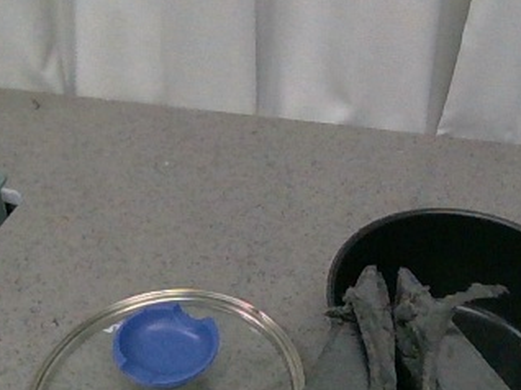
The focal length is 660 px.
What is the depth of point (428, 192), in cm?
61.7
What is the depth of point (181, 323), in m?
0.393
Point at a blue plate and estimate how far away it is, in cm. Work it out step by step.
Location: (166, 348)
Edges: (113, 345), (218, 345)
Size in pixels = 218 - 113 = 105 px
Actual size ~ 6.0 cm
Depth = focal length * actual size / size in pixels = 660 * 6.0 / 105 = 37.7 cm
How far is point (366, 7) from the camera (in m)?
0.627
